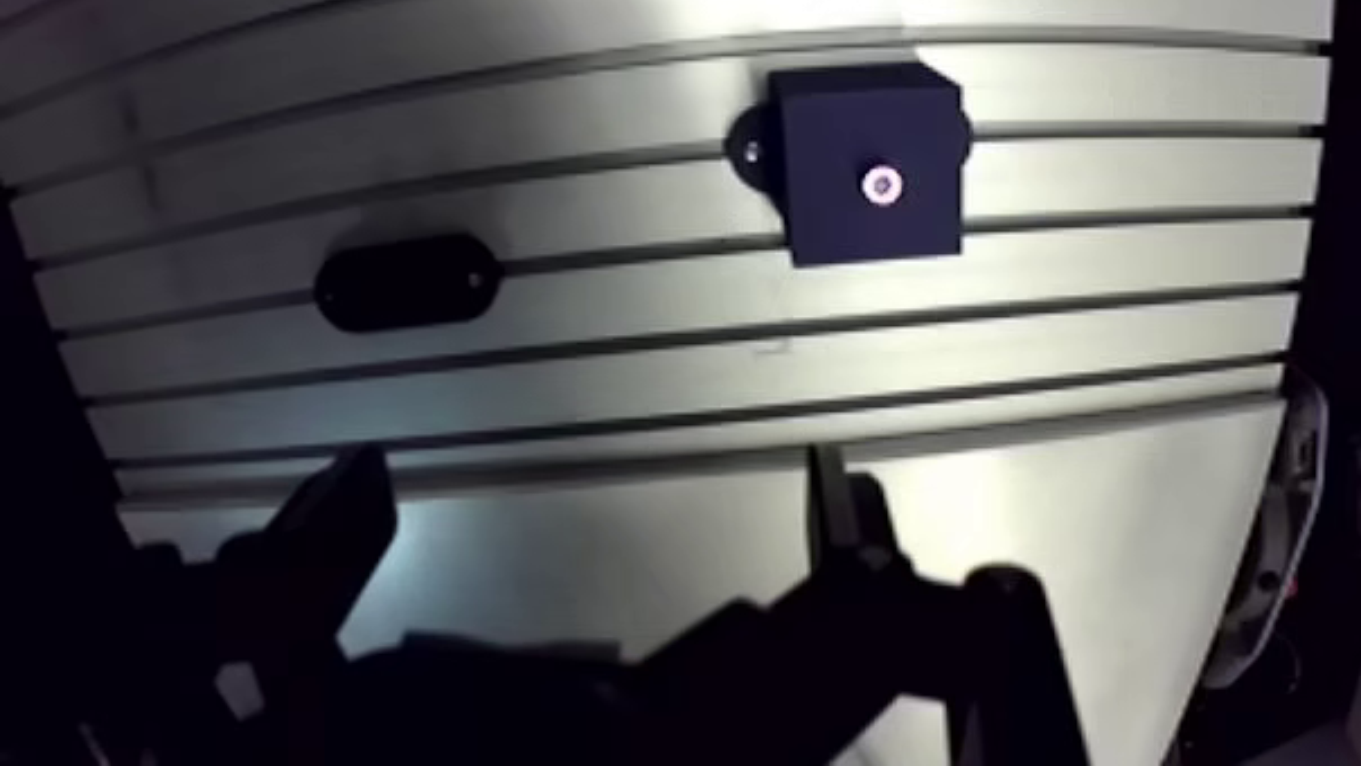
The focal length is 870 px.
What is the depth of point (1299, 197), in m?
0.43
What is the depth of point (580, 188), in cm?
41.5
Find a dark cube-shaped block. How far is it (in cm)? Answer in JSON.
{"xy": [870, 118], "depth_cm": 33.6}
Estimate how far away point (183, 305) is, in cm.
42.6
